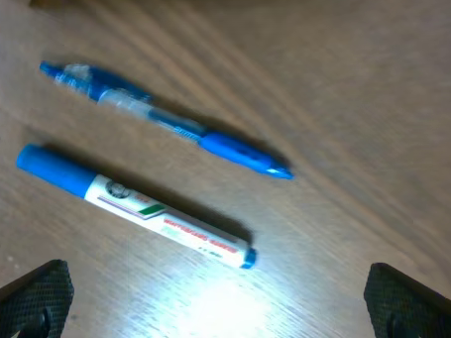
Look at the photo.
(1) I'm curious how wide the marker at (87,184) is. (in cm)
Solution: 1.6 cm
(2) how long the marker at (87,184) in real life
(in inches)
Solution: 5.4 in
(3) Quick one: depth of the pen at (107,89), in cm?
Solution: 16.3 cm
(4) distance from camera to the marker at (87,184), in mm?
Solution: 167 mm
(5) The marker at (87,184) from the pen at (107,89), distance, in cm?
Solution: 5.0 cm
